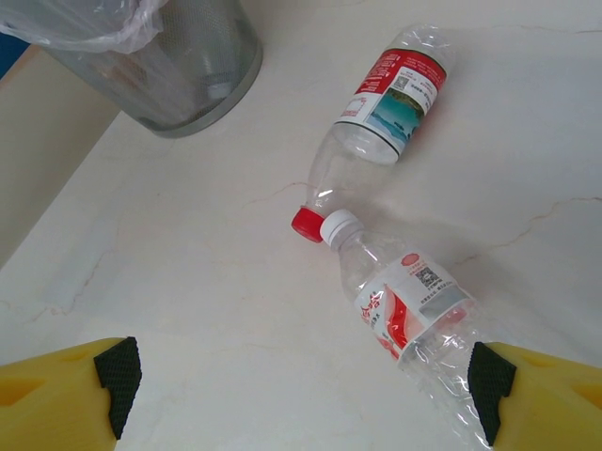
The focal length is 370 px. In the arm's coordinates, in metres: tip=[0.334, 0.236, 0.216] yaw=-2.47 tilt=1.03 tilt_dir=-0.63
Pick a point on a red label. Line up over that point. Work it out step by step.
Red label: at (381, 107)
Going straight down, the gripper lands at: (417, 403)
Error right in the image ≈ 0.008 m (measured in the arm's xy plane; from this camera angle, the point appears left of the landing spot)
Error up in the image ≈ 0.227 m
Image right, in the arm's axes = (cos(yaw), sin(yaw)) = (cos(-2.47), sin(-2.47)) = (-0.783, -0.622)
Image up, in the arm's axes = (-sin(yaw), cos(yaw)) = (0.622, -0.783)
Move = error right × image right + error up × image up = 0.008 × (-0.783, -0.622) + 0.227 × (0.622, -0.783) = (0.135, -0.183) m
Goal = tip + move = (0.334, 0.236) + (0.135, -0.183) = (0.469, 0.053) m
Length of the move = √(0.135² + (-0.183)²) = 0.227 m
Already lined up (within 0.02 m)? 0.227 ≥ 0.02, so no
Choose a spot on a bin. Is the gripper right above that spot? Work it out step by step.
Bin: at (189, 76)
Going straight down, the gripper lands at: (417, 403)
Error right in the image ≈ -0.200 m
Error up in the image ≈ 0.342 m
Image right, in the arm's axes = (cos(yaw), sin(yaw)) = (cos(-2.47), sin(-2.47)) = (-0.783, -0.622)
Image up, in the arm's axes = (-sin(yaw), cos(yaw)) = (0.622, -0.783)
Move = error right × image right + error up × image up = -0.200 × (-0.783, -0.622) + 0.342 × (0.622, -0.783) = (0.369, -0.143) m
Goal = tip + move = (0.334, 0.236) + (0.369, -0.143) = (0.703, 0.093) m
Length of the move = √(0.369² + (-0.143)²) = 0.396 m
Lined up (within 0.02 m)? 0.396 ≥ 0.02, so no
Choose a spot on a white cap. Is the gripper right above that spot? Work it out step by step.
White cap: at (340, 227)
Going straight down, the gripper lands at: (417, 403)
Error right in the image ≈ -0.037 m
Error up in the image ≈ 0.125 m
Image right, in the arm's axes = (cos(yaw), sin(yaw)) = (cos(-2.47), sin(-2.47)) = (-0.783, -0.622)
Image up, in the arm's axes = (-sin(yaw), cos(yaw)) = (0.622, -0.783)
Move = error right × image right + error up × image up = -0.037 × (-0.783, -0.622) + 0.125 × (0.622, -0.783) = (0.107, -0.075) m
Goal = tip + move = (0.334, 0.236) + (0.107, -0.075) = (0.441, 0.161) m
Length of the move = √(0.107² + (-0.075)²) = 0.131 m
Lined up (within 0.02 m)? 0.131 ≥ 0.02, so no
